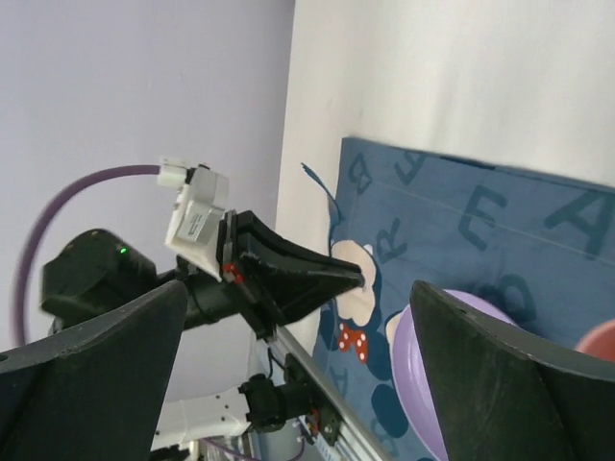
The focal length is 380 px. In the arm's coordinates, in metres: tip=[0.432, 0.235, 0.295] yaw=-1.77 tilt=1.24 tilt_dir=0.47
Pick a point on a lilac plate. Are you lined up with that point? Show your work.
Lilac plate: at (413, 393)
Spot straight below the gripper: (611, 257)
Error right in the image ~ -0.196 m
Error up in the image ~ -0.183 m
Image right, in the arm's axes = (cos(yaw), sin(yaw)) = (cos(-1.77), sin(-1.77)) = (-0.198, -0.980)
Image up, in the arm's axes = (-sin(yaw), cos(yaw)) = (0.980, -0.198)
Move = error right * image right + error up * image up = -0.196 * (-0.198, -0.980) + (-0.183) * (0.980, -0.198) = (-0.141, 0.228) m
Target = tip + move = (0.432, 0.235) + (-0.141, 0.228) = (0.291, 0.463) m
Length of the move = sqrt((-0.141)**2 + 0.228**2) = 0.268 m
Lined up (within 0.02 m)? 0.268 >= 0.02, so no
